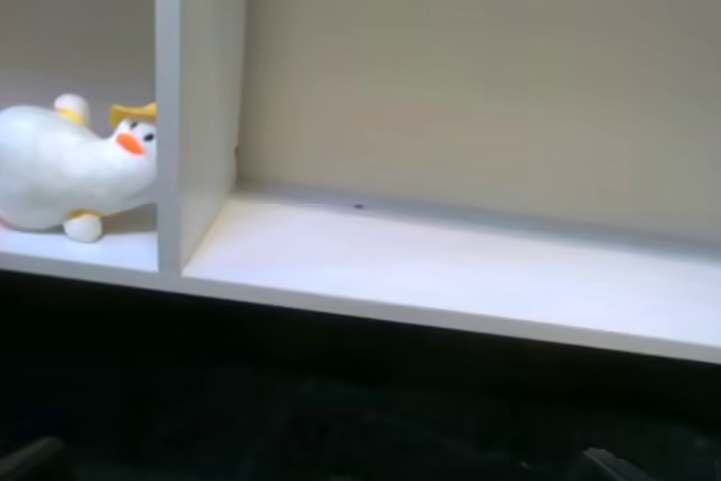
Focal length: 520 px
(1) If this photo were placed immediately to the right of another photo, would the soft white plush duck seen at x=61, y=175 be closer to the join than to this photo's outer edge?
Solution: Yes.
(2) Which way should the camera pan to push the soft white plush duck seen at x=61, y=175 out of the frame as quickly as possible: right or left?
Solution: Right.
